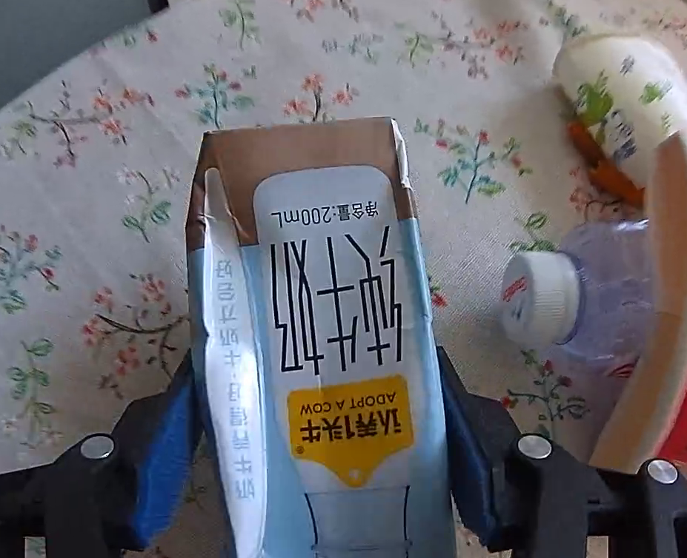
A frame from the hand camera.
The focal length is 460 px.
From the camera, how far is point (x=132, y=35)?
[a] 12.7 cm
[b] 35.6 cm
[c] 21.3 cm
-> c
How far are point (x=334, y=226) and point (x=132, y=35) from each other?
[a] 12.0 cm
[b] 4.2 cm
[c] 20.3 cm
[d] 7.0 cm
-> c
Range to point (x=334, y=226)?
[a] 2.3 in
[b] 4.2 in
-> b
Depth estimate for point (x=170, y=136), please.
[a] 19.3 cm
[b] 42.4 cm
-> a
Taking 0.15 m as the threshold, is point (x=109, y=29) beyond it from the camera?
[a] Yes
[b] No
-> a
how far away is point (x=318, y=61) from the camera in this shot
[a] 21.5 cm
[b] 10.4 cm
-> a
